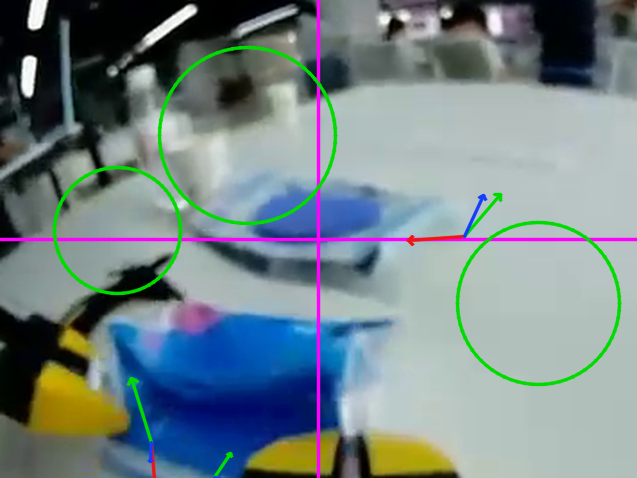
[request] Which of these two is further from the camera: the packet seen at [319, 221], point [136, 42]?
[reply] Of the packet seen at [319, 221] and point [136, 42], the one farther from the camera is point [136, 42].
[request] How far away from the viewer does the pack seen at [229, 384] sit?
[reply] The camera depth at the pack seen at [229, 384] is 14.4 cm.
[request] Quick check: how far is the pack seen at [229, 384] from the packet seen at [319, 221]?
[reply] Between the pack seen at [229, 384] and the packet seen at [319, 221], the distance is 16.1 cm.
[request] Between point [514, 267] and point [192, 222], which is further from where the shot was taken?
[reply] Given point [192, 222] and point [514, 267], the farther one from the lens is point [192, 222].
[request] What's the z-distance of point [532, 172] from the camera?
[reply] The camera is separated from point [532, 172] by 31.6 cm.
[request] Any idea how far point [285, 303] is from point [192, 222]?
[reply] The 3D distance between point [285, 303] and point [192, 222] comes to 15.9 cm.
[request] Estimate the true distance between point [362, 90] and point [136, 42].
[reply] Between point [362, 90] and point [136, 42], the distance is 481.0 cm.
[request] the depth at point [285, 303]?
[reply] Point [285, 303] is at a depth of 22.3 cm.
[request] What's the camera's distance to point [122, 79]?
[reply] The camera is separated from point [122, 79] by 440.5 cm.
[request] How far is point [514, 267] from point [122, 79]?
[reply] The straight-line distance between point [514, 267] and point [122, 79] is 553.4 cm.
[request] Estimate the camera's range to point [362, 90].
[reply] The depth of point [362, 90] is 107.6 cm.
